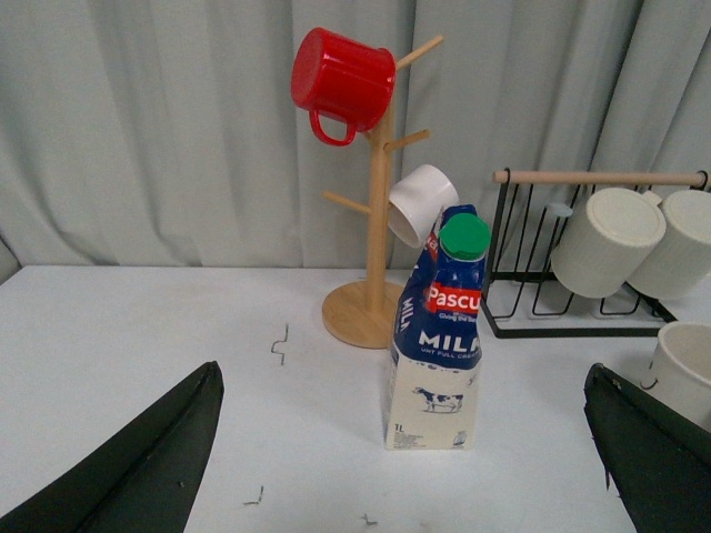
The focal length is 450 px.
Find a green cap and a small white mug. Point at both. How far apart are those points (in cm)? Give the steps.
Green cap: at (464, 235), depth ≈ 28.7 cm
Small white mug: at (426, 191), depth ≈ 47.0 cm
Offset across the image ≈ 6.3 cm
Depth offset = 47.0 - 28.7 = 18.3 cm
Straight-line distance = √(offset across the image² + depth offset²) = √(6.3² + 18.3²) = 19.4 cm
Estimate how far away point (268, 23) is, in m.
0.450
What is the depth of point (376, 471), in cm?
36.6
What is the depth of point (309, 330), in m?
0.521
